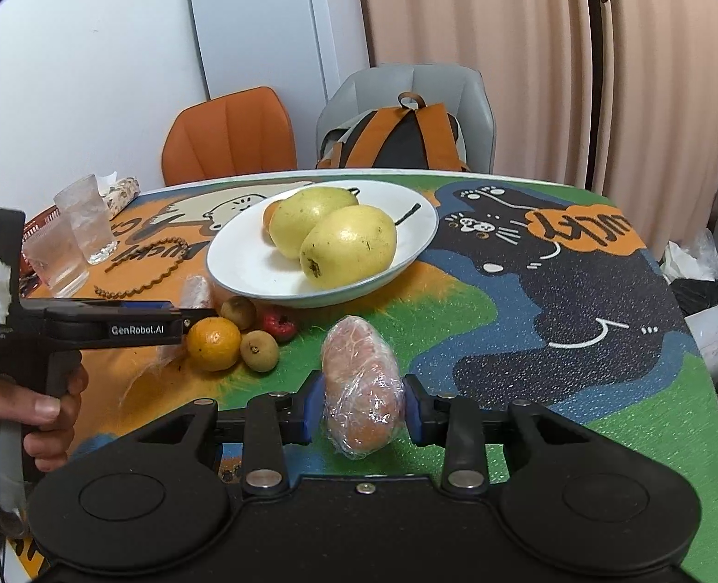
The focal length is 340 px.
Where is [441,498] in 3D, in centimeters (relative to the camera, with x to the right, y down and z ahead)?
(1.5, 3.7, 5.2)

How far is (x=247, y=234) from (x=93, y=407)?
22.1 cm

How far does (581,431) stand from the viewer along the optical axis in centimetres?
6.7

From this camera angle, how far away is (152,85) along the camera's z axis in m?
0.858

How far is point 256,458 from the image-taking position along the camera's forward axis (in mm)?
63

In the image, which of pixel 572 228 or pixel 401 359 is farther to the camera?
pixel 572 228

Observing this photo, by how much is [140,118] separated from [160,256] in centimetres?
83.7

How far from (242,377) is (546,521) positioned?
21.3 centimetres

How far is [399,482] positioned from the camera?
57 mm

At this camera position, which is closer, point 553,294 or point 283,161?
point 553,294

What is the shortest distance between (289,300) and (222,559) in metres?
0.189

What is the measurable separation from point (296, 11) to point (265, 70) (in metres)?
0.243

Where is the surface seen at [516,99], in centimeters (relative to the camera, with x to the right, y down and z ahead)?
(66.0, -81.5, 117.8)

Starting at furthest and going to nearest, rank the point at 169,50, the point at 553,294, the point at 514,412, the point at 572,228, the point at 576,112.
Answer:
the point at 576,112 > the point at 169,50 > the point at 572,228 > the point at 553,294 > the point at 514,412

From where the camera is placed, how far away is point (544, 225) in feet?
1.082

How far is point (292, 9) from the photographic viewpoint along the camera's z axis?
0.825 metres

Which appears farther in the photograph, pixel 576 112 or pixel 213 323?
pixel 576 112

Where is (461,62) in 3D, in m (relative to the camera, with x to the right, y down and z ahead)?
(0.426, -0.965, 1.169)

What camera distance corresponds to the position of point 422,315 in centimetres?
24.7

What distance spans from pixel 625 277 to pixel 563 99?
4.267ft

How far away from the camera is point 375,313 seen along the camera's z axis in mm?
255

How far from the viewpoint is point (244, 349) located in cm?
21.2

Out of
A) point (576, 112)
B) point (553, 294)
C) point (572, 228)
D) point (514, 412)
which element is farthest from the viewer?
point (576, 112)
